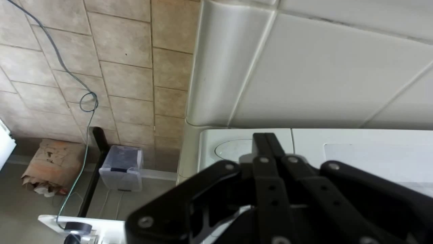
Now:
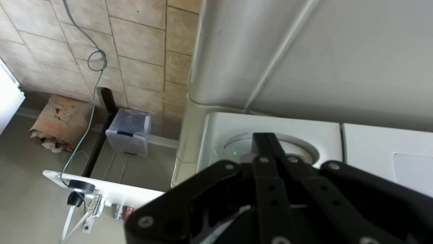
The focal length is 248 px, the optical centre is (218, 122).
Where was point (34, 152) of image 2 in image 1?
[26, 200]
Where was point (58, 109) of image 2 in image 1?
[50, 153]
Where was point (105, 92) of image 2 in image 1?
[97, 131]
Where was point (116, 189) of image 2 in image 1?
[113, 226]
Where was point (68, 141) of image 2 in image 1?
[61, 184]
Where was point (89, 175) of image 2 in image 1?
[84, 215]
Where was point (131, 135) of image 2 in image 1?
[125, 170]
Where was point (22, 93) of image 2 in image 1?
[13, 140]
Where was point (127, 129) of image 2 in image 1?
[120, 166]
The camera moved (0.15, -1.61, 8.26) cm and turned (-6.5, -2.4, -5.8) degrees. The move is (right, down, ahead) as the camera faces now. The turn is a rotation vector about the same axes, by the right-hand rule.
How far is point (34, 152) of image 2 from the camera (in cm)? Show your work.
Same point in image 1: (26, 200)
Lens distortion: small
With the camera's turn undone = (26, 200) rotated by (6.5, 2.4, 5.8) degrees = (41, 150)
Disparity in x = 41 − 34 = 7 px, too small to triangulate
Depth ≈ 231.4 cm
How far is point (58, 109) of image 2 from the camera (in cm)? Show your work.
Same point in image 1: (50, 153)
Lens distortion: small
With the camera's turn undone = (50, 153) rotated by (6.5, 2.4, 5.8) degrees = (65, 108)
Disparity in x = 65 − 58 = 7 px, too small to triangulate
Depth ≈ 208.0 cm
